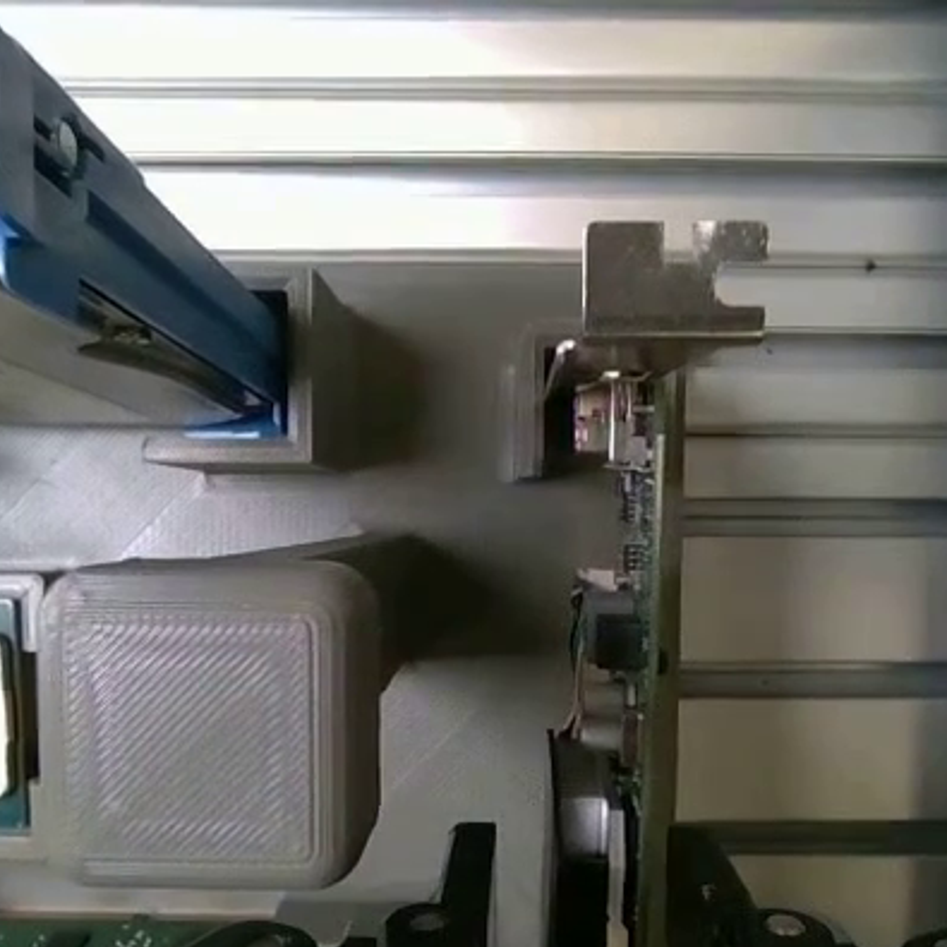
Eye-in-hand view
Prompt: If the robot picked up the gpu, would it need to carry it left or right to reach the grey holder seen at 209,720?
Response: left

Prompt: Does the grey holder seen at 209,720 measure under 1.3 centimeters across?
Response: nope

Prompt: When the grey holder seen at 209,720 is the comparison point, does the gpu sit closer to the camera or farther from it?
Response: farther

